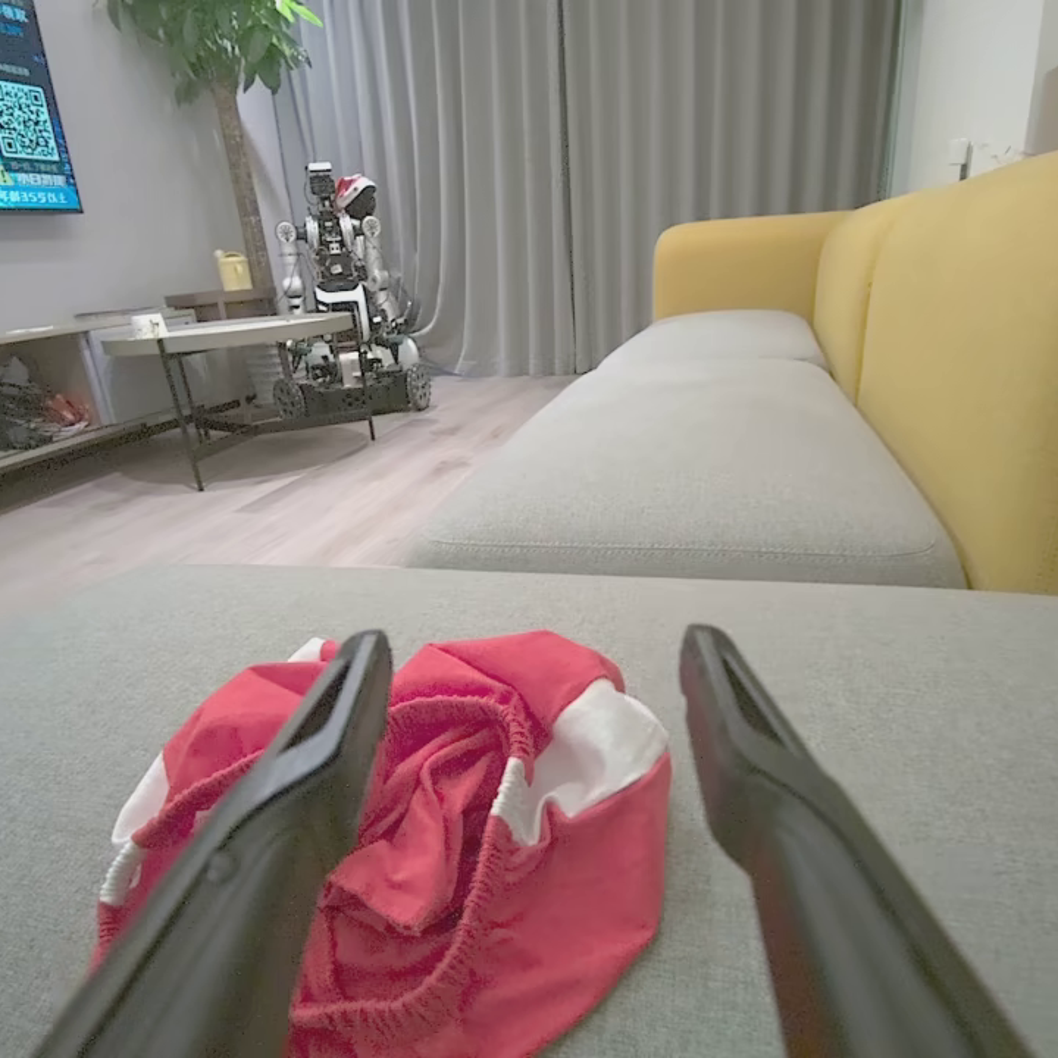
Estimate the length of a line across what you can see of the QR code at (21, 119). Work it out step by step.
Actual size ~ 25.3 cm
Edge pixels: (13, 82), (31, 159)
Size in pixels = sqrt((31 - 13)**2 + (159 - 82)**2) = 79 px
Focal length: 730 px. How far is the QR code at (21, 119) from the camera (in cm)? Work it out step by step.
Depth = focal length * actual size / size in pixels = 730 * 25.3 / 79 = 233.8 cm
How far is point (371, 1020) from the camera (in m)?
0.209
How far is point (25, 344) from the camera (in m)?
2.487
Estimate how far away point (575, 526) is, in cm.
73.7
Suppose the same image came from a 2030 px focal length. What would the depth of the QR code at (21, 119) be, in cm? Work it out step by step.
Depth = focal length * actual size / size in pixels = 2030 * 25.3 / 79 = 650.1 cm
